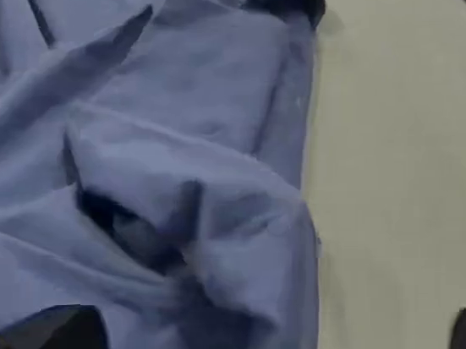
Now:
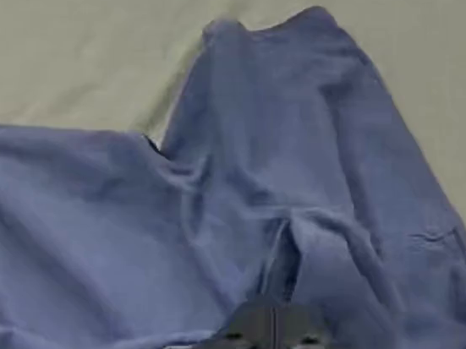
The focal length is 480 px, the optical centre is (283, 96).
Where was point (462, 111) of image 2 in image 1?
out of view
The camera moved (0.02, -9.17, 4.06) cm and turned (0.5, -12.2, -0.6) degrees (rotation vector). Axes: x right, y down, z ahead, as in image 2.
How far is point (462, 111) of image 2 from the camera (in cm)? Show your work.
Match in image 1: out of view, so can't triangulate
Depth by eye ≈ 29.1 cm
